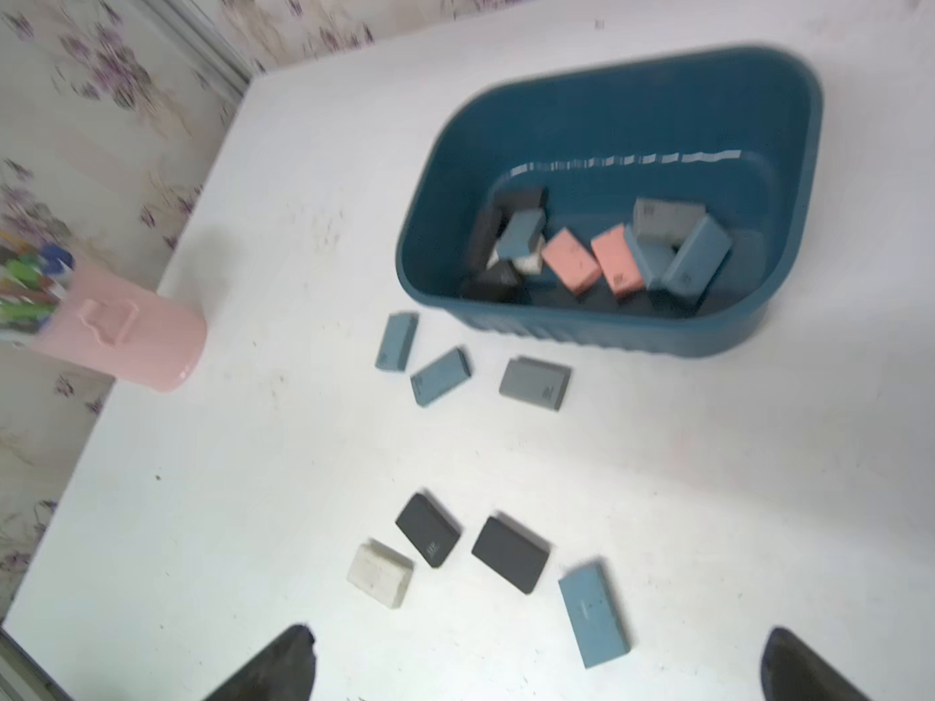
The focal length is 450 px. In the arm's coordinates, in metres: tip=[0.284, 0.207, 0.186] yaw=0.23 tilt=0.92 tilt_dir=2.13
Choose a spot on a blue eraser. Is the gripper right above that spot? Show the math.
Blue eraser: at (588, 604)
Spot straight below the gripper: (657, 619)
Offset right in the picture ≈ -0.035 m
Offset up in the picture ≈ 0.006 m
Picture right, in the arm's axes = (cos(yaw), sin(yaw)) = (cos(0.23), sin(0.23)) = (0.974, 0.228)
Picture up, in the arm's axes = (-sin(yaw), cos(yaw)) = (-0.228, 0.974)
Move = offset right * picture right + offset up * picture up = -0.035 * (0.974, 0.228) + 0.006 * (-0.228, 0.974) = (-0.035, -0.002) m
Target = tip + move = (0.284, 0.207) + (-0.035, -0.002) = (0.249, 0.205) m
Length of the move = sqrt((-0.035)^2 + (-0.002)^2) = 0.035 m
Lined up (within 0.02 m)? 0.035 >= 0.02, so no
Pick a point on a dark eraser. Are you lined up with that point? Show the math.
Dark eraser: at (424, 523)
Spot straight below the gripper: (657, 619)
Offset right in the picture ≈ -0.147 m
Offset up in the picture ≈ 0.052 m
Picture right, in the arm's axes = (cos(yaw), sin(yaw)) = (cos(0.23), sin(0.23)) = (0.974, 0.228)
Picture up, in the arm's axes = (-sin(yaw), cos(yaw)) = (-0.228, 0.974)
Move = offset right * picture right + offset up * picture up = -0.147 * (0.974, 0.228) + 0.052 * (-0.228, 0.974) = (-0.155, 0.017) m
Target = tip + move = (0.284, 0.207) + (-0.155, 0.017) = (0.129, 0.224) m
Length of the move = sqrt((-0.155)^2 + 0.017^2) = 0.156 m
Lined up (within 0.02 m)? 0.156 >= 0.02, so no
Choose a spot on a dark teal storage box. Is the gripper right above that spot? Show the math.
Dark teal storage box: at (700, 129)
Spot straight below the gripper: (657, 619)
Offset right in the picture ≈ 0.060 m
Offset up in the picture ≈ 0.275 m
Picture right, in the arm's axes = (cos(yaw), sin(yaw)) = (cos(0.23), sin(0.23)) = (0.974, 0.228)
Picture up, in the arm's axes = (-sin(yaw), cos(yaw)) = (-0.228, 0.974)
Move = offset right * picture right + offset up * picture up = 0.060 * (0.974, 0.228) + 0.275 * (-0.228, 0.974) = (-0.004, 0.282) m
Target = tip + move = (0.284, 0.207) + (-0.004, 0.282) = (0.280, 0.489) m
Length of the move = sqrt((-0.004)^2 + 0.282^2) = 0.282 m
Lined up (within 0.02 m)? 0.282 >= 0.02, so no
